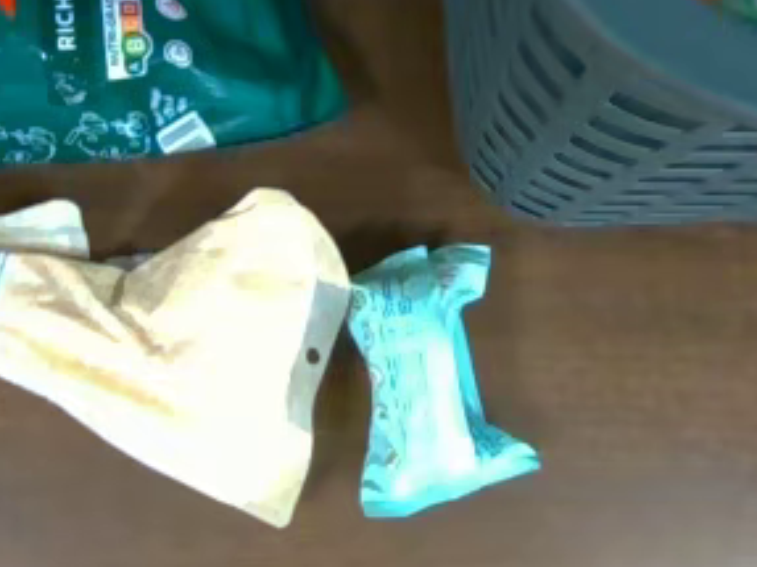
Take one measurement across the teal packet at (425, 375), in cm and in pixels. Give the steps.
Actual size ~ 11.5 cm
Edges: (397, 253), (454, 500)
Apparent size = sqrt((454 - 397)**2 + (500 - 253)**2) = 253 px
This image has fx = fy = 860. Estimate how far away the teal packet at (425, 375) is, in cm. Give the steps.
Depth = focal length * actual size / apparent size = 860 * 11.5 / 253 = 39.1 cm
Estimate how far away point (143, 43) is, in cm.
36.8
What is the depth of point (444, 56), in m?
0.46
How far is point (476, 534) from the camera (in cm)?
41.0
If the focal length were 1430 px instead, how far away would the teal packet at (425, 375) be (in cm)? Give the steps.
Depth = focal length * actual size / apparent size = 1430 * 11.5 / 253 = 65.0 cm
